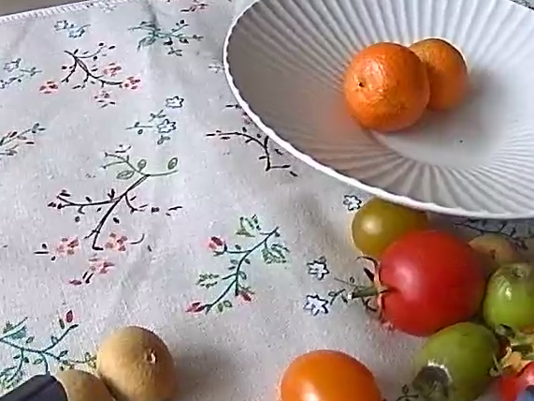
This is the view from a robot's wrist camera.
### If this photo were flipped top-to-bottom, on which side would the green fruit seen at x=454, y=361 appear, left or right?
Right.

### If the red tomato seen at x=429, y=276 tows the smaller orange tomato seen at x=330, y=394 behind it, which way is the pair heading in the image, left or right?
Right.

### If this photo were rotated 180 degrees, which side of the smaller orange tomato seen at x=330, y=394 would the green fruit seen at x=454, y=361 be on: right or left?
Left.

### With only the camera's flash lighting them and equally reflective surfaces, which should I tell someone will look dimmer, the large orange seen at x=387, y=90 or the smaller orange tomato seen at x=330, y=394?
The large orange.

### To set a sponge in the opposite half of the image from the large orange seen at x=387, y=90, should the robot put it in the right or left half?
Left.

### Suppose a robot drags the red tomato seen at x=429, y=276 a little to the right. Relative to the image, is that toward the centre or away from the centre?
Away from the centre.

